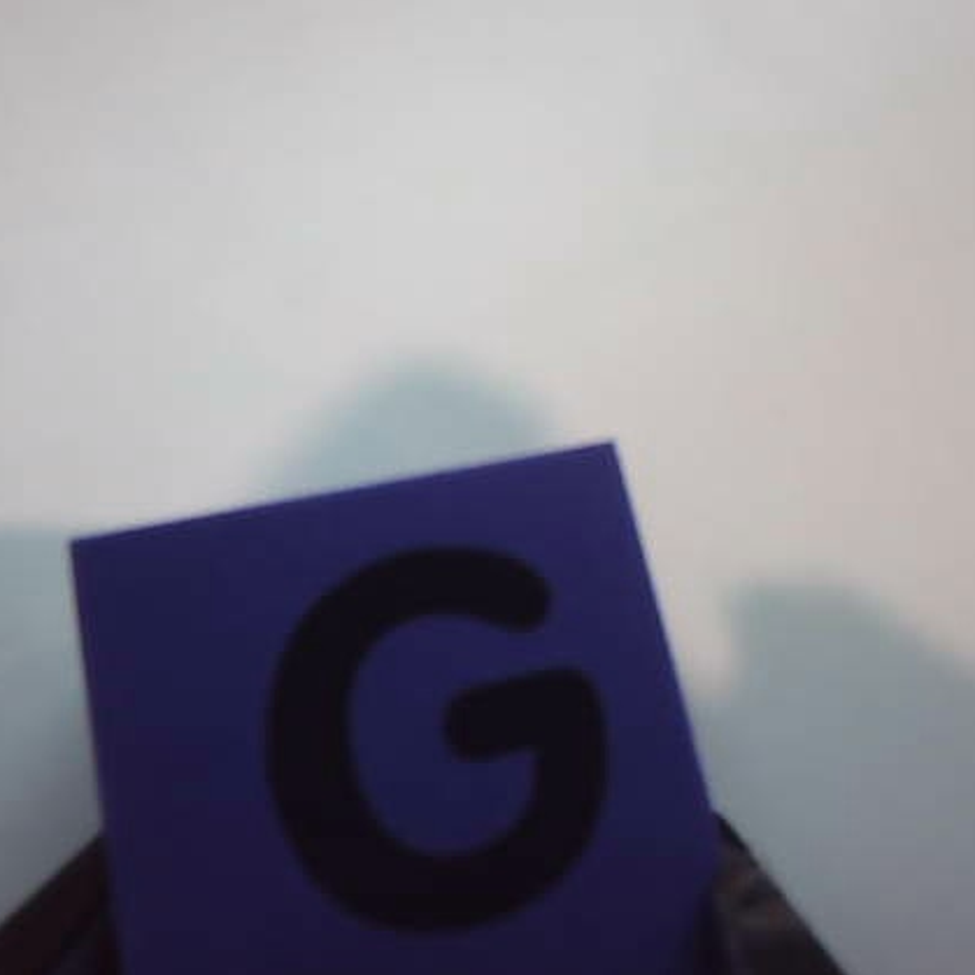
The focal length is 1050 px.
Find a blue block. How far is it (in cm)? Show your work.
Location: (392, 724)
Edge pixels: (101, 780), (683, 710)
Apparent size = sqrt((683 - 101)^2 + (780 - 710)^2) = 586 px
Actual size: about 4.9 cm
Distance = focal length * actual size / apparent size = 1050 * 4.9 / 586 = 8.8 cm
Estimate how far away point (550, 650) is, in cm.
9.5
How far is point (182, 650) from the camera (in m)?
0.089
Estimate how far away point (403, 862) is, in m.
0.088
